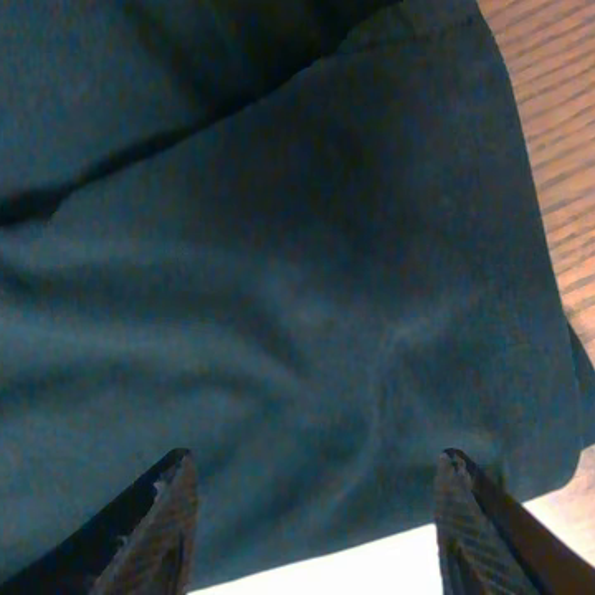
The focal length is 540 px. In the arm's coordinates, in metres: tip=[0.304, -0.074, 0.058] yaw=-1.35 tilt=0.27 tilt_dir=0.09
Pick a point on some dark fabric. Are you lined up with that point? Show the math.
Dark fabric: pixel (172, 238)
Spot straight below the gripper: (308, 376)
Offset right in the picture ~ -0.039 m
Offset up in the picture ~ 0.042 m
Picture right, in the arm's axes = (cos(yaw), sin(yaw)) = (cos(-1.35), sin(-1.35)) = (0.219, -0.976)
Picture up, in the arm's axes = (-sin(yaw), cos(yaw)) = (0.976, 0.219)
Move = offset right * picture right + offset up * picture up = -0.039 * (0.219, -0.976) + 0.042 * (0.976, 0.219) = (0.032, 0.047) m
New position = tip + move = (0.304, -0.074) + (0.032, 0.047) = (0.336, -0.027) m
Distance to move = sqrt(0.032**2 + 0.047**2) = 0.057 m
Lined up (within 0.02 m)? 0.057 >= 0.02, so no
